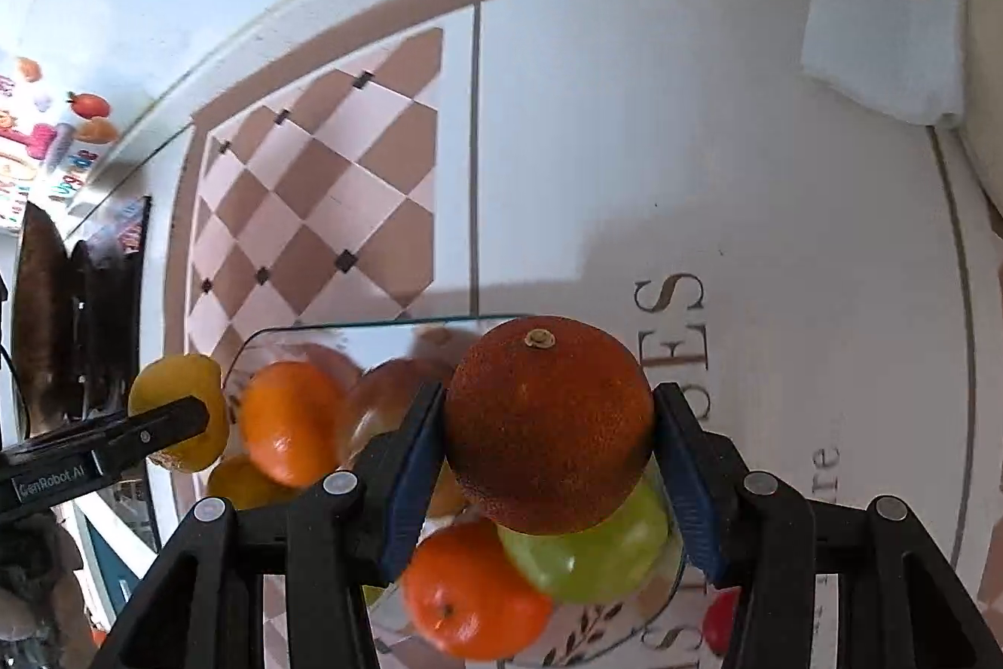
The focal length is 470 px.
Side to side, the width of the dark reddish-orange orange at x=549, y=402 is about 2 inches.
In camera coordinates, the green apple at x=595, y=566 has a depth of 5 inches.
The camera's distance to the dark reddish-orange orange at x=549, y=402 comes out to 4 inches.
